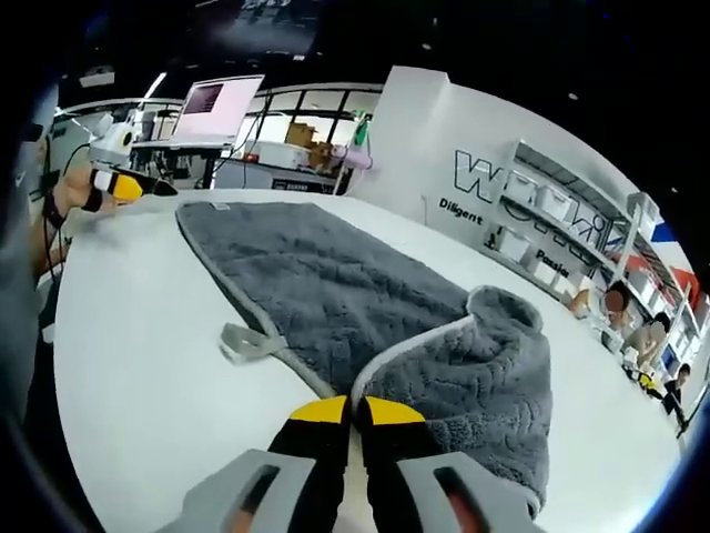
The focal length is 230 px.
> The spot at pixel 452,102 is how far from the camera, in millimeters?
It's roughly 1961 millimeters from the lens.
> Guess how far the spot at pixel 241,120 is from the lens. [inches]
Maybe 19.2 inches.
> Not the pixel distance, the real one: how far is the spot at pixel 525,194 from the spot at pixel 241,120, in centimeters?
Approximately 212.6 centimeters.
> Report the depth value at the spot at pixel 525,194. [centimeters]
I'd estimate 154.9 centimeters.
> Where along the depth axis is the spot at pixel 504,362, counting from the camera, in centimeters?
It's roughly 16.0 centimeters from the lens.
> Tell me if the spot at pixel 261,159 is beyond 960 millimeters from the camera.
Yes.
